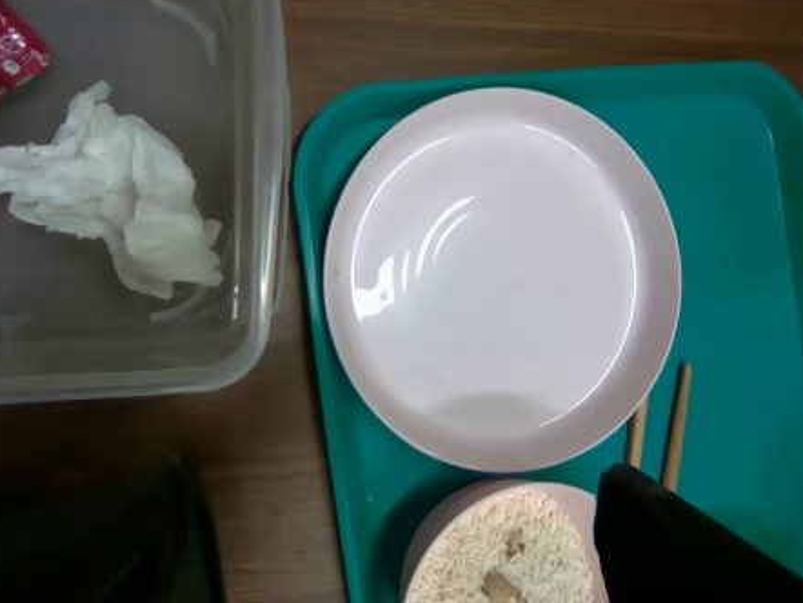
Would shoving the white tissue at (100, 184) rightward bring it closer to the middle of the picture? yes
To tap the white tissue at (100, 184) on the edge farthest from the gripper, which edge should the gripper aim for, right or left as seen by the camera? left
